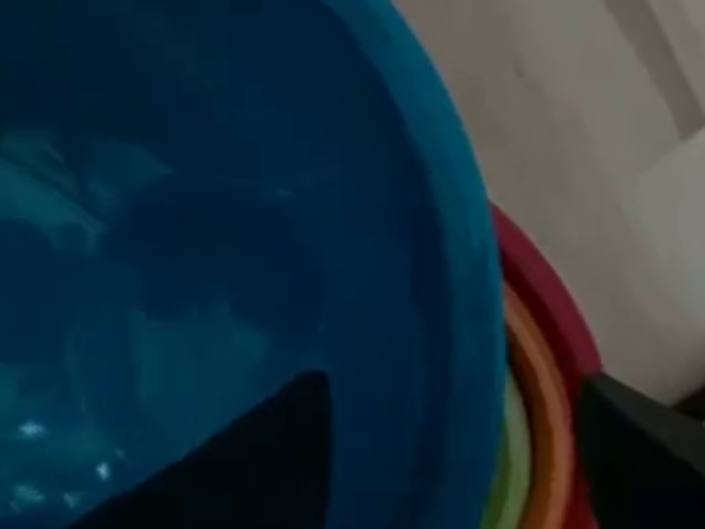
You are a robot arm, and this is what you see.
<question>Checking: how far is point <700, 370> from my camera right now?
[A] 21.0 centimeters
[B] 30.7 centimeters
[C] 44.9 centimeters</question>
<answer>[B] 30.7 centimeters</answer>
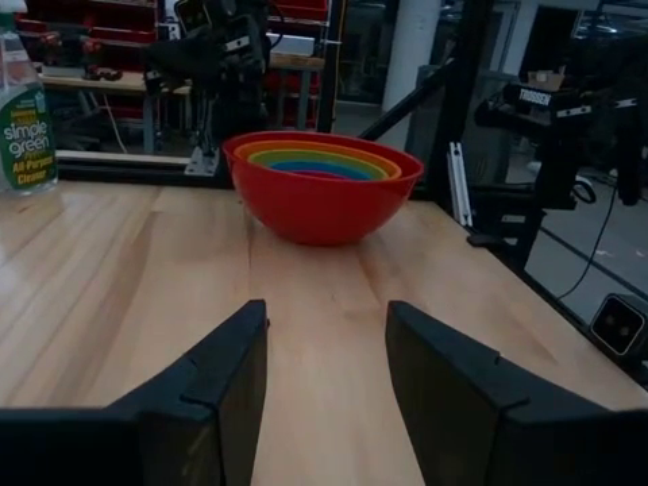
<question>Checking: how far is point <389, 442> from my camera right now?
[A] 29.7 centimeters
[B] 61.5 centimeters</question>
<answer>[A] 29.7 centimeters</answer>
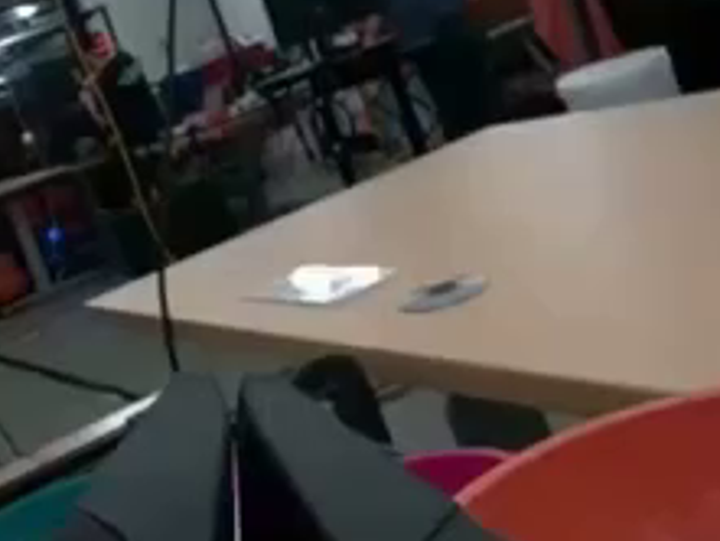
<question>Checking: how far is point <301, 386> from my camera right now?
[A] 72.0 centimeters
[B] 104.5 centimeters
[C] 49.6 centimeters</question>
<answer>[A] 72.0 centimeters</answer>
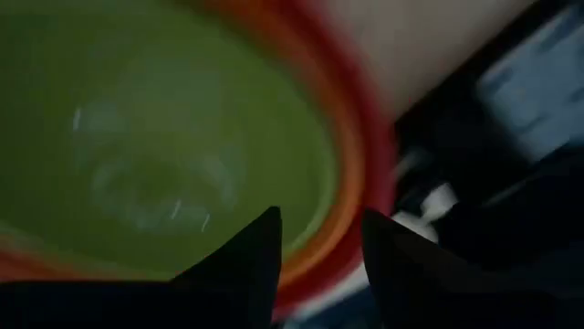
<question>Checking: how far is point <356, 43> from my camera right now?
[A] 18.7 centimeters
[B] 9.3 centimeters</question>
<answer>[A] 18.7 centimeters</answer>
